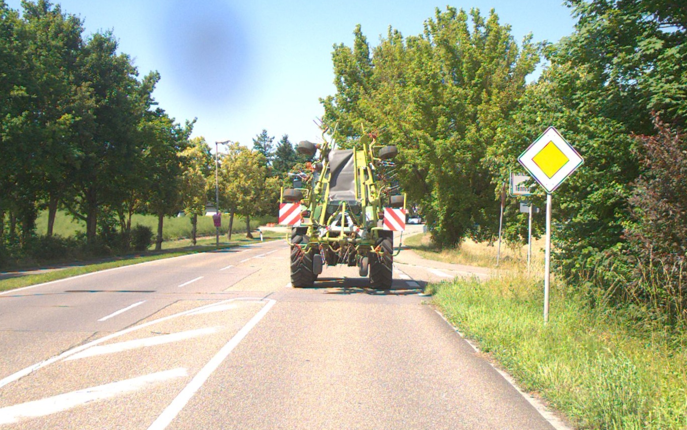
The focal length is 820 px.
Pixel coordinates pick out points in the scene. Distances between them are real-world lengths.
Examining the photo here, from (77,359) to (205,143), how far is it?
58722 mm

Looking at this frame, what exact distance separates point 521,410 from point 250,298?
31.6 ft

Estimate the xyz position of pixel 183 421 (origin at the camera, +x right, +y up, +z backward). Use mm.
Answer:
(-1259, -1553, -6460)

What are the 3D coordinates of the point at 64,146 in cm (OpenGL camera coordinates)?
(-1112, 262, -3280)

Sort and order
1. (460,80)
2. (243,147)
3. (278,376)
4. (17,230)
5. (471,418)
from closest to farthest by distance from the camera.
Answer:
(471,418)
(278,376)
(17,230)
(460,80)
(243,147)

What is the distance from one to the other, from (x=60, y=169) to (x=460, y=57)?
2155 centimetres

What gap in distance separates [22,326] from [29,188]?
2880cm

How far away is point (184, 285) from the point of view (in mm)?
18857

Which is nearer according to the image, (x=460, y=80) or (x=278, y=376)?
(x=278, y=376)

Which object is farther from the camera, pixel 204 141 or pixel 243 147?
pixel 243 147

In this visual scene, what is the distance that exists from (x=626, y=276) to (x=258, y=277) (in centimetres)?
1284

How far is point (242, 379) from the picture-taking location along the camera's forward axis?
25.6 feet

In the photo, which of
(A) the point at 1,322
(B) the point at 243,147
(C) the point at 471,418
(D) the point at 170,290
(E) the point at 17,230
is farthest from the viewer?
(B) the point at 243,147

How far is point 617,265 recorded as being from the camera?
1100 cm

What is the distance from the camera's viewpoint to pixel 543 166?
10.3 metres

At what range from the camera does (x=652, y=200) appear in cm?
910

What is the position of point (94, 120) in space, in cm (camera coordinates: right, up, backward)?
(-1060, 386, -3494)

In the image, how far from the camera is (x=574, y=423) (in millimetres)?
6088

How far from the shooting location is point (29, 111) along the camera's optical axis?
32.8 meters

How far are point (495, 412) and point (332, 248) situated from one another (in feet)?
32.1

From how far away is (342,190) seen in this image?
1584cm

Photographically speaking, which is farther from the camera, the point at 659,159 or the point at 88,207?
the point at 88,207

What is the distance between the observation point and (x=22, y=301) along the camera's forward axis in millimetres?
15149
